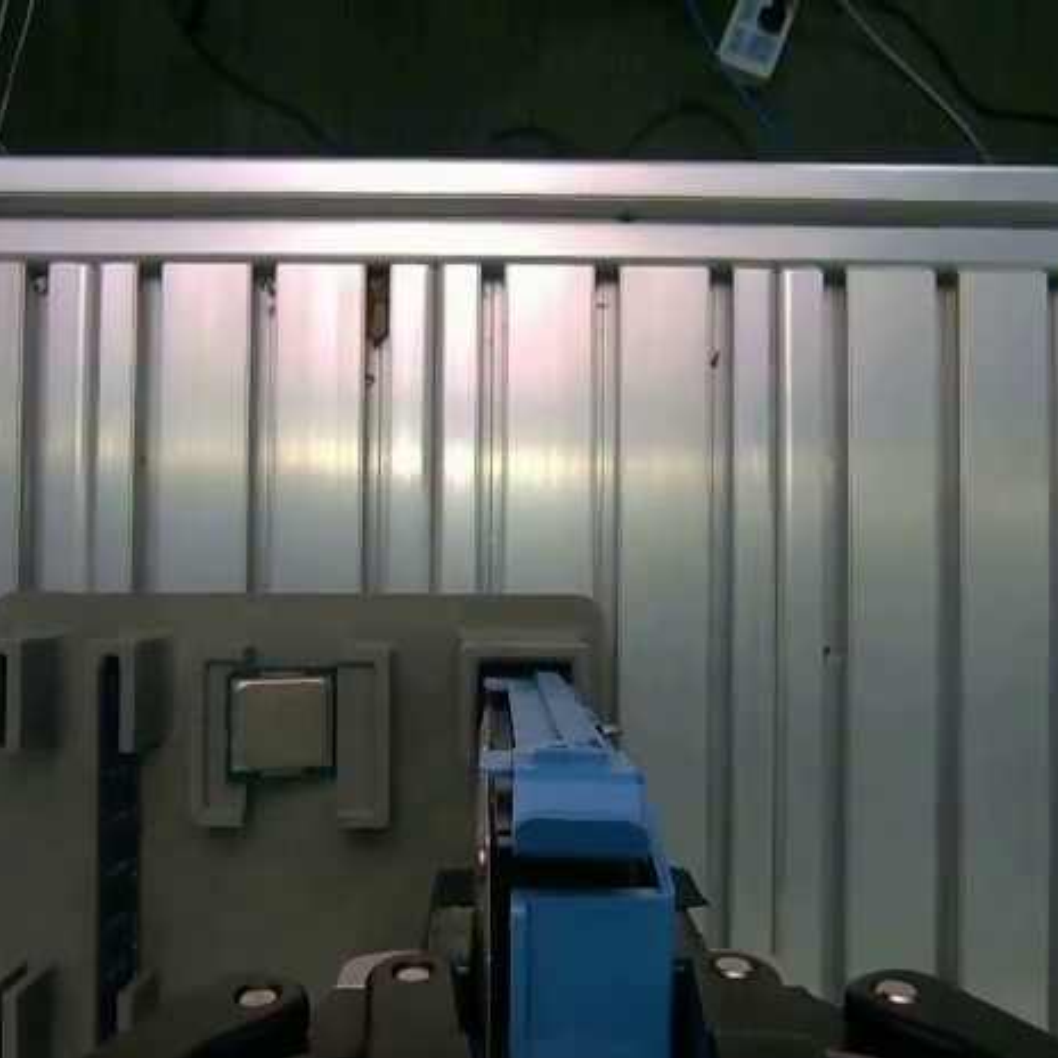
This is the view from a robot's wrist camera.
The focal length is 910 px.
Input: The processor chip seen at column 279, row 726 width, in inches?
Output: 1.3 inches
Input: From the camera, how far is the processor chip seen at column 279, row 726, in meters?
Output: 0.293 meters
